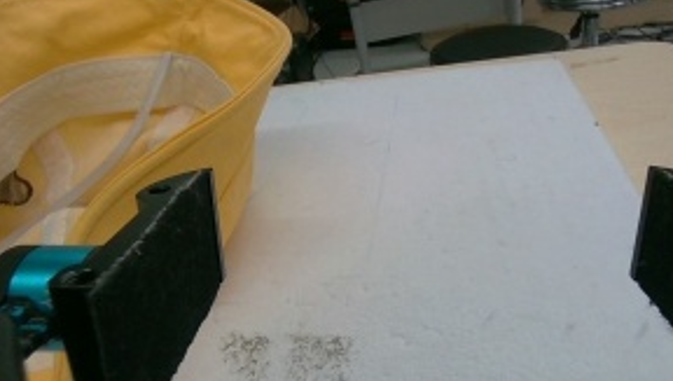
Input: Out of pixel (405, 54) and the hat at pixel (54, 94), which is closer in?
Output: the hat at pixel (54, 94)
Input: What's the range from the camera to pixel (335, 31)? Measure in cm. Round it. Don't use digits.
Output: two hundred ninety-five centimetres
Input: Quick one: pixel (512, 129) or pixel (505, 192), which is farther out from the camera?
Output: pixel (512, 129)
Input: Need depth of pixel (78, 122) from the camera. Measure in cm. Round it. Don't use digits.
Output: thirty centimetres
